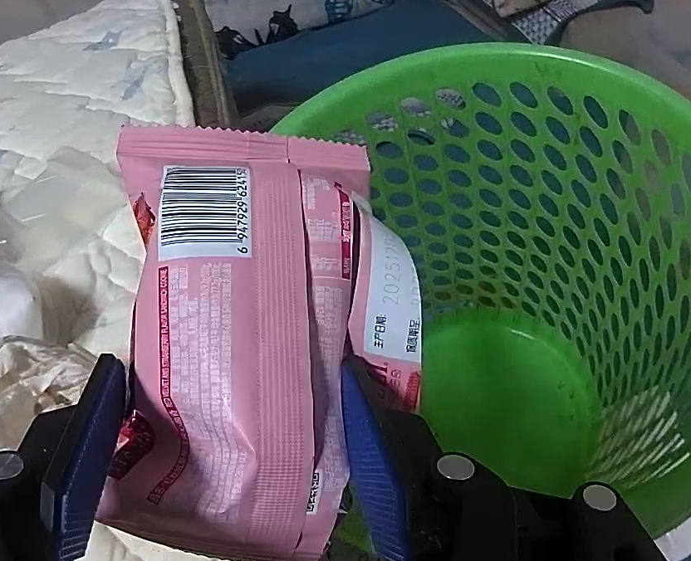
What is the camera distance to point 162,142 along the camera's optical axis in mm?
139

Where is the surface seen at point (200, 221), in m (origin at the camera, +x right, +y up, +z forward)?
(-0.034, 0.014, 0.118)

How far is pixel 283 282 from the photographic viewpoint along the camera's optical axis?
4.55 inches

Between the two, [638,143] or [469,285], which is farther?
[469,285]

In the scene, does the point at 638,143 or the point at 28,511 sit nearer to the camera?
the point at 28,511

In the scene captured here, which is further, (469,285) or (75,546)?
(469,285)

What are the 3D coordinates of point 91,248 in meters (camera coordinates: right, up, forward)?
(-0.131, 0.016, 0.243)

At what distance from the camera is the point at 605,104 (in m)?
0.256

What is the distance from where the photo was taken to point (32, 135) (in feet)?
1.073

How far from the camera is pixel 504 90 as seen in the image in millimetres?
285

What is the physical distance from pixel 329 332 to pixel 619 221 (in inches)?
10.20

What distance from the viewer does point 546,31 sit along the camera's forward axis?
0.757 meters

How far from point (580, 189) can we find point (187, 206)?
0.273 meters

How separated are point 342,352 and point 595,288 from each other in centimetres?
29.1

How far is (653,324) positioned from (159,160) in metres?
0.298

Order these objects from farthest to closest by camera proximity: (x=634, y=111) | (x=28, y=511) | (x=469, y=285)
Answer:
(x=469, y=285) > (x=634, y=111) > (x=28, y=511)

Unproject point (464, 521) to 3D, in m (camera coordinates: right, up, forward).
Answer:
(0.019, -0.036, 0.070)

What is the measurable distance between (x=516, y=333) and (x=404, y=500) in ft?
1.250

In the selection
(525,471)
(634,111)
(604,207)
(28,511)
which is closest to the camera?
(28,511)

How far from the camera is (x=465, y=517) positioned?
71mm

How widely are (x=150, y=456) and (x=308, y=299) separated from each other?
5.1cm

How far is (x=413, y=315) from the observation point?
0.402 feet

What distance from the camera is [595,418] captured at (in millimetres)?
363
